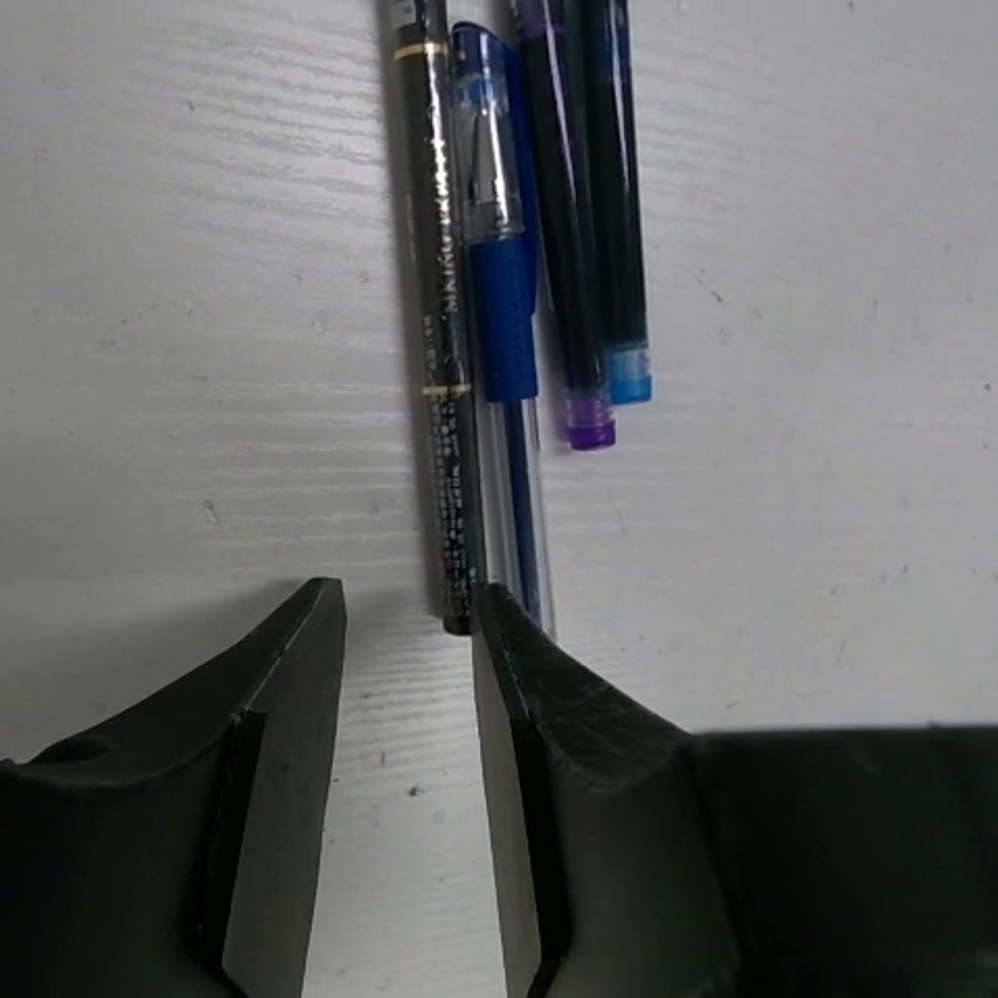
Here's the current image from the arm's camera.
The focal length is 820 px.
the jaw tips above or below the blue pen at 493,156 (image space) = below
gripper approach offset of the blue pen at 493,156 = 6 cm
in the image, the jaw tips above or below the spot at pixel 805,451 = below
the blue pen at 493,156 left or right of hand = right
